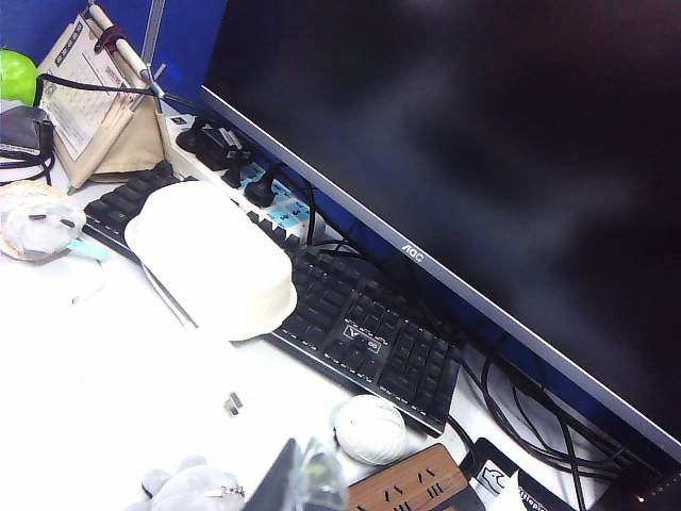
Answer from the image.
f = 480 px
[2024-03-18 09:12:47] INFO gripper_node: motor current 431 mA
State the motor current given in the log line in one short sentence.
The logged motor current is 431 mA.

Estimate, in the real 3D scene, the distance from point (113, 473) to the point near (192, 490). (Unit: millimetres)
74 mm

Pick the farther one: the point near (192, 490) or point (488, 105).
point (488, 105)

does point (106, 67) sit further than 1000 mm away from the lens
no

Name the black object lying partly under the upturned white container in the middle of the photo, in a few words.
A black computer keyboard.

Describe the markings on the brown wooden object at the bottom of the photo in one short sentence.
It has rows of short dark lines, some slanted and some upright.

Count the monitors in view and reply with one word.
One

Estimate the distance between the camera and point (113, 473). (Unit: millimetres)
353 mm

